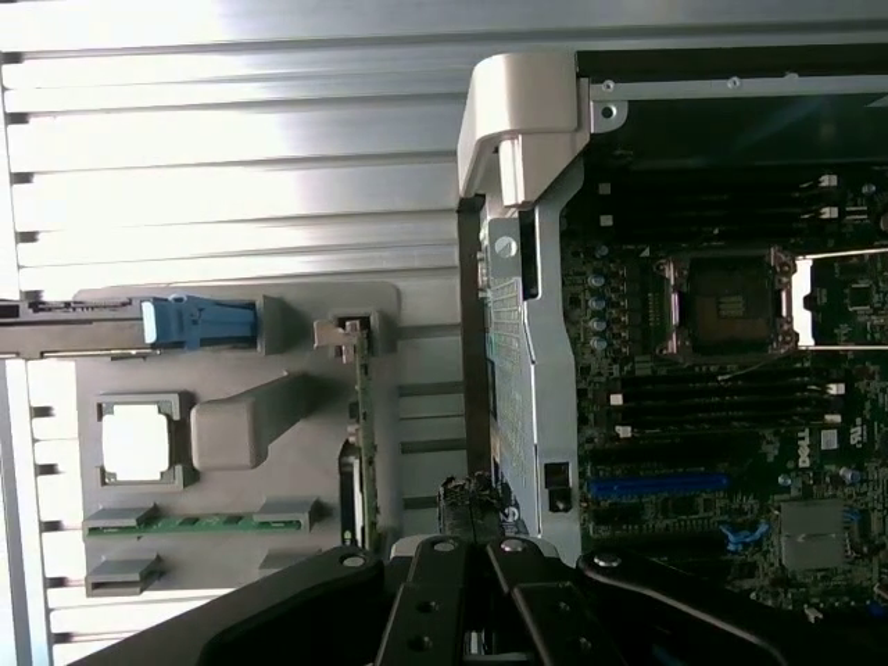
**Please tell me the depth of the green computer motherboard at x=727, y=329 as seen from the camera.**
0.36 metres from the camera.

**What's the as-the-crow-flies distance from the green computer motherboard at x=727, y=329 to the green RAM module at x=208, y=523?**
Roughly 0.37 metres in a straight line.

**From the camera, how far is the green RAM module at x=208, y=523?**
The depth is 0.35 metres.

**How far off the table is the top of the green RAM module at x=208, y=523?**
It reaches 0.03 metres.

